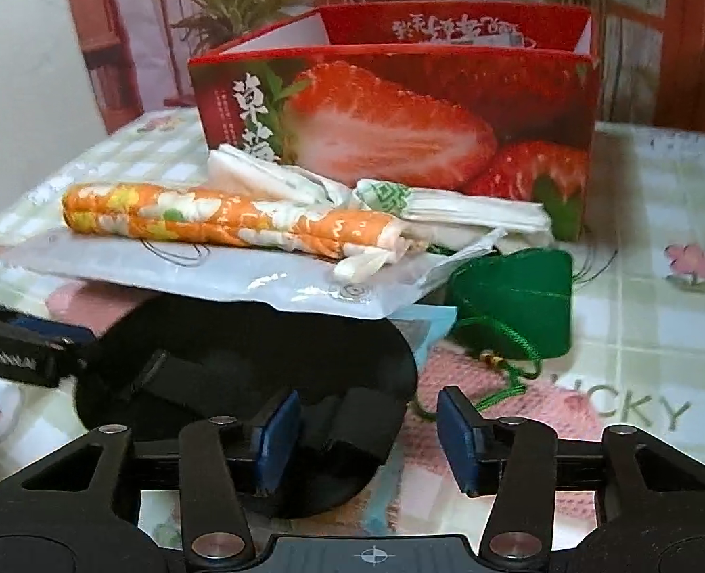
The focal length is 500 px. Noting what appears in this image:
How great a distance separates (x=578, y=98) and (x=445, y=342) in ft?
0.534

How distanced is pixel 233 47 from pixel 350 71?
0.514 feet

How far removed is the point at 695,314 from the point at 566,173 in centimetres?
12.0

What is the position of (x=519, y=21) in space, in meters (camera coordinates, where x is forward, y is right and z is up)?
(0.435, 0.164, 0.263)

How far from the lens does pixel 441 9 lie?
0.463 metres

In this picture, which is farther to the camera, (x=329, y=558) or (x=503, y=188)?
(x=503, y=188)

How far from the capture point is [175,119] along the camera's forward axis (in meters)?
0.675

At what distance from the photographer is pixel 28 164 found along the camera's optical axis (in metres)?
1.081

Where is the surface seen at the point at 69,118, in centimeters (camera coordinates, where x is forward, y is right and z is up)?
(110.4, -72.7, 42.4)

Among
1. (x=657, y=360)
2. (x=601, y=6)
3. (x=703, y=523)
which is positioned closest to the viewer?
(x=703, y=523)

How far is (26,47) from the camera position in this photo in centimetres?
95.3

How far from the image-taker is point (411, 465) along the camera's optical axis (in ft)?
0.692

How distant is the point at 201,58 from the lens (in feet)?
1.189

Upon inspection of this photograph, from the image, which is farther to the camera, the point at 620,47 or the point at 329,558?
the point at 620,47

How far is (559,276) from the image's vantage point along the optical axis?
0.787 feet

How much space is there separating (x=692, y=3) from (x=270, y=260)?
1.854 ft

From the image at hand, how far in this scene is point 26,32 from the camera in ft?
3.070

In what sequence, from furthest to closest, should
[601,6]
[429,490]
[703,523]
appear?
[601,6] → [429,490] → [703,523]

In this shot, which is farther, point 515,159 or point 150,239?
point 515,159

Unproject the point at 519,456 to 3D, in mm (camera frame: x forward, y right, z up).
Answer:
(80, 28, -29)

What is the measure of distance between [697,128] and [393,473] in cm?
59.4

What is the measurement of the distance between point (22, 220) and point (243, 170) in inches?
13.66

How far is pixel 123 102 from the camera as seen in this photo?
3.222 feet
